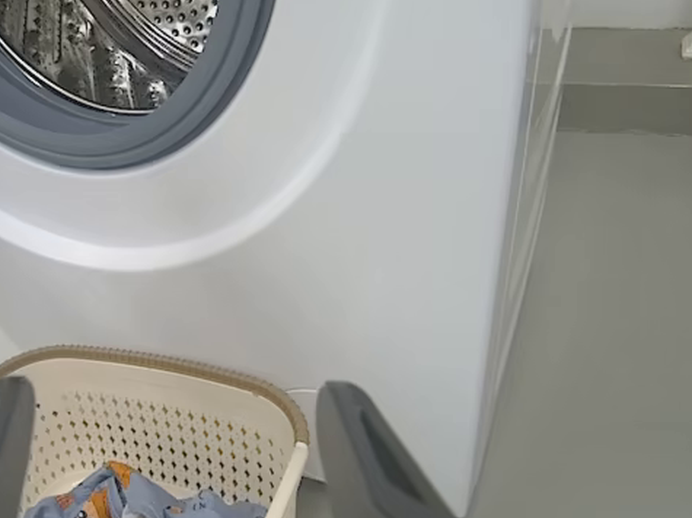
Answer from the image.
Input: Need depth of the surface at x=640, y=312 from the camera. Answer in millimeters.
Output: 798 millimeters
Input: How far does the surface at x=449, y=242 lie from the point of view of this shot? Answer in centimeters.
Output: 43.5 centimeters
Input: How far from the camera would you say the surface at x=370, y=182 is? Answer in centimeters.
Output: 42.7 centimeters
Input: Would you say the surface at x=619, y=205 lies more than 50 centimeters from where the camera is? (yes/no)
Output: yes
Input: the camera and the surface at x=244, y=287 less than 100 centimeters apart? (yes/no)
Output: yes
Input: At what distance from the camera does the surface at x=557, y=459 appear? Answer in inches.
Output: 25.3 inches
